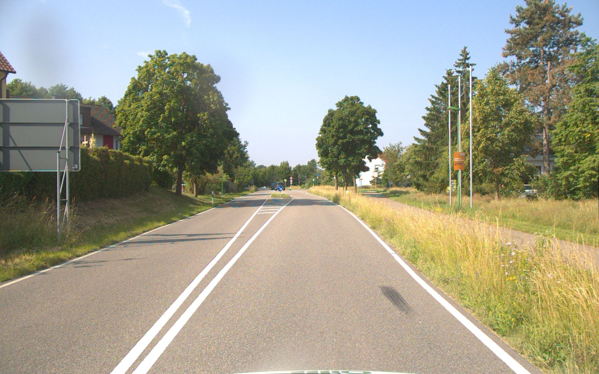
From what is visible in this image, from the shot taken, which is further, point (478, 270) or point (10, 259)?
point (10, 259)

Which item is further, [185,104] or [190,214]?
[185,104]

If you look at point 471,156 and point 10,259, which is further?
point 471,156

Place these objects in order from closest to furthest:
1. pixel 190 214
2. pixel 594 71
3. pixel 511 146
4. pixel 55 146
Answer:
pixel 55 146 < pixel 190 214 < pixel 594 71 < pixel 511 146

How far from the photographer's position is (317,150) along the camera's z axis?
61.0 m

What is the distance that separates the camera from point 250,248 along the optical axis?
11900 mm

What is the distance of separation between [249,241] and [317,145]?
40705 millimetres

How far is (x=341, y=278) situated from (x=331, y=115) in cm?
4513

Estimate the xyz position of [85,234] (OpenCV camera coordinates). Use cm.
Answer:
(-656, 145, 1510)

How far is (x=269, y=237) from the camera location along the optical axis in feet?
47.2

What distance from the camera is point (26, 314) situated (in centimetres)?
609

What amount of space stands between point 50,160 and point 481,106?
26629 millimetres

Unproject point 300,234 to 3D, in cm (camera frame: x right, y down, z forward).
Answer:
(-11, 148, 1542)

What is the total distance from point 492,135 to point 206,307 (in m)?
29.2

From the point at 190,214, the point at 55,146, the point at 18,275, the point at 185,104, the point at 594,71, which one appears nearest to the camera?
the point at 18,275

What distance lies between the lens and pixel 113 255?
11375 mm

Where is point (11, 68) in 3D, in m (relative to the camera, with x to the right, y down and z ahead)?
(-17.55, -6.60, 30.18)

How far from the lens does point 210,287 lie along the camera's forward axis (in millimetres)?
7354

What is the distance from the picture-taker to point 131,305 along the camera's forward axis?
6.35 meters

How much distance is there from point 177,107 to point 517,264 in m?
29.1

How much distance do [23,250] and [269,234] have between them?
6.58 metres

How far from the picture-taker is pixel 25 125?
42.2 ft

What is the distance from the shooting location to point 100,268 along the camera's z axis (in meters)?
9.58
